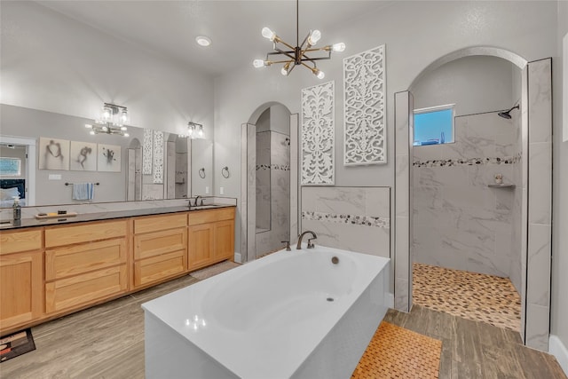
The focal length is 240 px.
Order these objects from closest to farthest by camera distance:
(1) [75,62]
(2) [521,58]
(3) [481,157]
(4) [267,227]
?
1. (2) [521,58]
2. (1) [75,62]
3. (3) [481,157]
4. (4) [267,227]

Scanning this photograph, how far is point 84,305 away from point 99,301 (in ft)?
0.38

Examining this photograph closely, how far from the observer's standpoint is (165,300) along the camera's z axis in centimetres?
142

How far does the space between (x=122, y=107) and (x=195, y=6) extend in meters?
1.49

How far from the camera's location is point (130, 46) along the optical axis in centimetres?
307

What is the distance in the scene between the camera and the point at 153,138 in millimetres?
3320

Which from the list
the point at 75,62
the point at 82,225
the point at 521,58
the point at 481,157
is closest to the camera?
the point at 521,58

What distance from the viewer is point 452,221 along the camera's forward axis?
3330 mm

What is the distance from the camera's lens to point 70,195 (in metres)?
2.57

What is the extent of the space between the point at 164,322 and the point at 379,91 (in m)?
2.55

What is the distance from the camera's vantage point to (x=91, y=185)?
8.86ft

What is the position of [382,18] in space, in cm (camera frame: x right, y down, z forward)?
(99, -171, 243)

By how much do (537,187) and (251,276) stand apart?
2202 millimetres

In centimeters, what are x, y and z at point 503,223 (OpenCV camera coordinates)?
(269, 41, 299)

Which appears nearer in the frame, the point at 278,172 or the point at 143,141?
the point at 143,141

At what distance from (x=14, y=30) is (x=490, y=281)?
5667mm

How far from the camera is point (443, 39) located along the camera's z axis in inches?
83.4

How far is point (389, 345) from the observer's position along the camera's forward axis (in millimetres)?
1823

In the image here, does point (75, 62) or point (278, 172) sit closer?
point (75, 62)

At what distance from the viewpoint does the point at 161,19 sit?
8.71ft

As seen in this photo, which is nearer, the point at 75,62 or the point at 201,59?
the point at 75,62

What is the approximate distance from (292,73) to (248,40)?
0.67 metres

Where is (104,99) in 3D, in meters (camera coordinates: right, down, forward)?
(-2.11, -1.05, 2.85)
